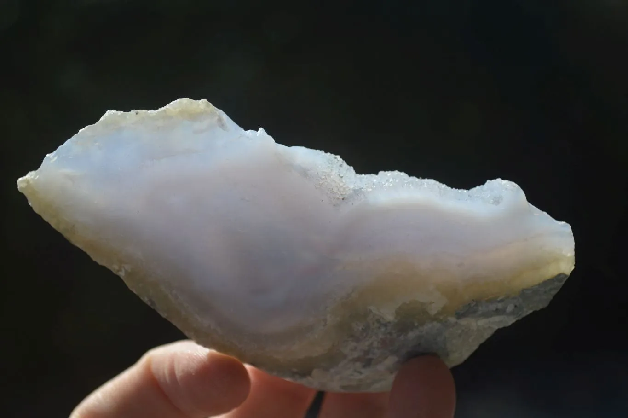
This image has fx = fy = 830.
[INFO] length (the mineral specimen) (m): 0.13
